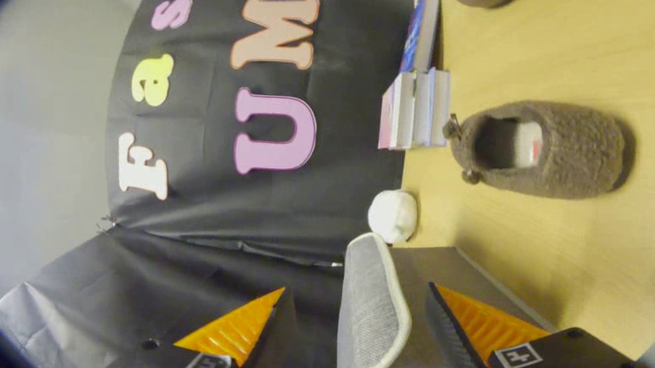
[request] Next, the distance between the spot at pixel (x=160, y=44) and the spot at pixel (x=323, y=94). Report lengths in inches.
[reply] Approximately 33.8 in
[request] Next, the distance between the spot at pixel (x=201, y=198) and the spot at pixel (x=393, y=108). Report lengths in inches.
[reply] Approximately 35.1 in
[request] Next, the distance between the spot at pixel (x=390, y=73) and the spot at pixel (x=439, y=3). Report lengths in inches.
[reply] Approximately 16.6 in
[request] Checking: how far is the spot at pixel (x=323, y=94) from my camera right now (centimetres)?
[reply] Approximately 95.2 cm
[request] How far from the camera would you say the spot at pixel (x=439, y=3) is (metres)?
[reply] Approximately 0.487 m
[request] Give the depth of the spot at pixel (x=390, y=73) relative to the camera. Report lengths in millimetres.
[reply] Approximately 904 mm
